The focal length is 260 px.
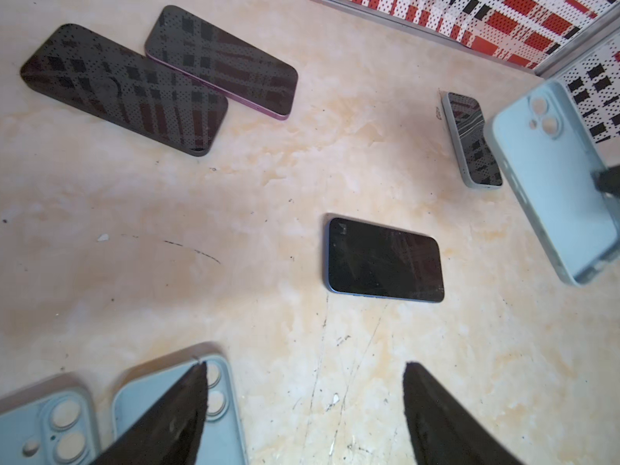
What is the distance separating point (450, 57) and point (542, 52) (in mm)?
298

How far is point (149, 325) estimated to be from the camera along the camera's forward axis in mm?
192

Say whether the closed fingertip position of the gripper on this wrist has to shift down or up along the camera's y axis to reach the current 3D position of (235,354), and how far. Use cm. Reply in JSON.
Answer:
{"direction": "down", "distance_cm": 4.0}

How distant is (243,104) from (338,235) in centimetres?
16.2

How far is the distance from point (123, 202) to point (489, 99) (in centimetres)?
57.3

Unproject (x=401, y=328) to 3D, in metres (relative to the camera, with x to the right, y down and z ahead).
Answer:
(0.094, 0.092, 0.271)

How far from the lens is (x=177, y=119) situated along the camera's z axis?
9.29 inches

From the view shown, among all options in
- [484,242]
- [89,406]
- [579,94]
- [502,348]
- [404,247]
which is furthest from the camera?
[579,94]

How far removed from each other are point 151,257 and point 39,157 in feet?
0.354

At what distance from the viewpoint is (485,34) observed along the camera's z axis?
0.526 metres

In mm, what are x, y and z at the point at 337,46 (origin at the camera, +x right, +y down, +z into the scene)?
(38, -237, 356)

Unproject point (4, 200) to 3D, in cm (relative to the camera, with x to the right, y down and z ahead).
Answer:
(-21.4, -2.1, 18.0)

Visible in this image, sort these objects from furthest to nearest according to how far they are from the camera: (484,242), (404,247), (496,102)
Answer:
(496,102), (484,242), (404,247)

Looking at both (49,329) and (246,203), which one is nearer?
(49,329)

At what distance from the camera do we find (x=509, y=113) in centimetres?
20.9

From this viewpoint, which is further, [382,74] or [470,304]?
[382,74]

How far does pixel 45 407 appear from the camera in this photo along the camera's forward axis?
15.8 cm

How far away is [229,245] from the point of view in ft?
0.754

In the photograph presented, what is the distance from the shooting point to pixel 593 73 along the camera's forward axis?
0.557 metres

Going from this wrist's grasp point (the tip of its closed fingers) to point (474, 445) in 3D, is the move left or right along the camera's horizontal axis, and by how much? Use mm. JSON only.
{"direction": "right", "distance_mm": 40}

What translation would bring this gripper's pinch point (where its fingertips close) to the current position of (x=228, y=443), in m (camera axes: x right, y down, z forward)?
(-0.057, 0.092, 0.095)

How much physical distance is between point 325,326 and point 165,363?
0.130m

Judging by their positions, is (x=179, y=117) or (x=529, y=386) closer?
(x=179, y=117)

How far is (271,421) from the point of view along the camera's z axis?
0.670 feet

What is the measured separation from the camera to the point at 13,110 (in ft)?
0.646

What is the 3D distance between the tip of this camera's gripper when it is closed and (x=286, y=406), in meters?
0.143

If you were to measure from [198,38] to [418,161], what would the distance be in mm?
290
